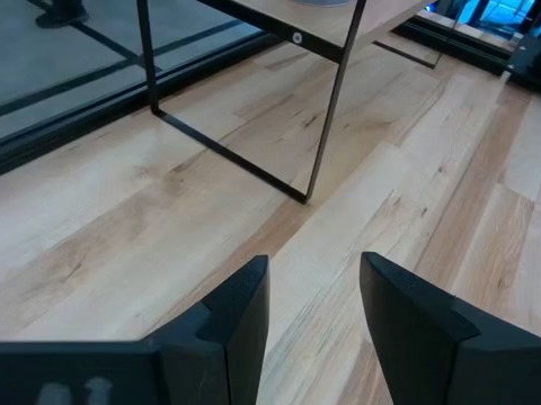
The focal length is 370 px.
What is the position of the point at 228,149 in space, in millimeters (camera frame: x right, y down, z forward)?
(-43, -55, 379)

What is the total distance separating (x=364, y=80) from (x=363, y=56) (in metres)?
0.077

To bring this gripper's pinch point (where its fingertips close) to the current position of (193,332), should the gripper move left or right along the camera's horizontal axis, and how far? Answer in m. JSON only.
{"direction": "left", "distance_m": 0.026}

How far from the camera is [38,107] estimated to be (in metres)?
1.709

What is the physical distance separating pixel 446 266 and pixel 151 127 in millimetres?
319

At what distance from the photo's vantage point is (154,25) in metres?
2.439

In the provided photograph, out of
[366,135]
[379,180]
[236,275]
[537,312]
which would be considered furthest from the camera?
[366,135]

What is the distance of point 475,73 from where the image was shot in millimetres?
593

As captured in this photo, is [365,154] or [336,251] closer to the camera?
[336,251]

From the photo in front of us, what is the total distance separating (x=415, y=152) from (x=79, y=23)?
2.567 m

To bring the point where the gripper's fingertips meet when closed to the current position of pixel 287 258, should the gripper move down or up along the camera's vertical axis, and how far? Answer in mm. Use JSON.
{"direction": "down", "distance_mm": 25}

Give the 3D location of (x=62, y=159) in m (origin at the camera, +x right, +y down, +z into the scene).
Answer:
(-0.191, -0.040, 0.339)

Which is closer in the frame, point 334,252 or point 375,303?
point 375,303

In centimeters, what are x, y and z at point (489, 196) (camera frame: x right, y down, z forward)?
(23.6, -0.7, 38.5)

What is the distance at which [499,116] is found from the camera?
0.507m

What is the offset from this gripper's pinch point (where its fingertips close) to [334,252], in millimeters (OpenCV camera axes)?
(41, 22, 199)

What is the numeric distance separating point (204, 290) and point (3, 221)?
168 mm

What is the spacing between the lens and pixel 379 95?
1.644ft

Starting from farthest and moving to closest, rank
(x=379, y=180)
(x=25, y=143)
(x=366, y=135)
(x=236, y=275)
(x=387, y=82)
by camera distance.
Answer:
(x=387, y=82), (x=366, y=135), (x=379, y=180), (x=25, y=143), (x=236, y=275)

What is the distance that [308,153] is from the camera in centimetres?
39.3

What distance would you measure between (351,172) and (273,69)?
0.710 feet

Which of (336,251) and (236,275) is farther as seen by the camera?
(336,251)

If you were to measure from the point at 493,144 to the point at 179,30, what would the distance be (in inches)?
95.18

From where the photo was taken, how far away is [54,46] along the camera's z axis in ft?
6.843

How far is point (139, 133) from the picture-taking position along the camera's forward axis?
37.9cm

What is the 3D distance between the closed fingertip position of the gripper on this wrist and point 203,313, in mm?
48

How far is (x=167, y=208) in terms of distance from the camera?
0.317 metres
